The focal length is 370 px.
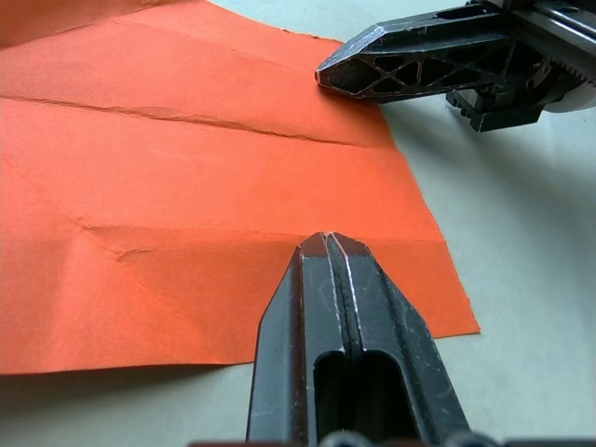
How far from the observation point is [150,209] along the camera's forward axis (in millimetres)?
92

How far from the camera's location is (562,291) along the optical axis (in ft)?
0.43

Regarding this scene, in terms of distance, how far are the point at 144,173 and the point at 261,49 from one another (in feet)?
0.28

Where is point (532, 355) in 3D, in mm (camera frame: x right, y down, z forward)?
(72, 40, 110)

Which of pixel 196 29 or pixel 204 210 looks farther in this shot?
pixel 196 29

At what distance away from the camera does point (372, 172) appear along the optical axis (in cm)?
13.5

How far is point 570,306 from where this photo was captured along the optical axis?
0.421 ft

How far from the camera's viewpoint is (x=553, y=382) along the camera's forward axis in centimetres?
10.7

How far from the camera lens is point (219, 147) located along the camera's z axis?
0.12 meters

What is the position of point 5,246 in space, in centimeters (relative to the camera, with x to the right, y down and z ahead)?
(-5.9, 0.5, 7.3)

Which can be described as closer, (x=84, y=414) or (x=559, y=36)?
(x=84, y=414)

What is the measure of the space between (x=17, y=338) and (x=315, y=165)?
0.09 meters

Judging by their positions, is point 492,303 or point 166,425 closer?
point 166,425

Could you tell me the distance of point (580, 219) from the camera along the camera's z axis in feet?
0.55

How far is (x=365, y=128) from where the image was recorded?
0.487 feet

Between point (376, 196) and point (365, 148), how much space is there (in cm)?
2.4

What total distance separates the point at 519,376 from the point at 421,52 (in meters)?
0.11

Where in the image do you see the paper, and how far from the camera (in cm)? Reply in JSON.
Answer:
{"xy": [270, 93], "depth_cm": 13.7}
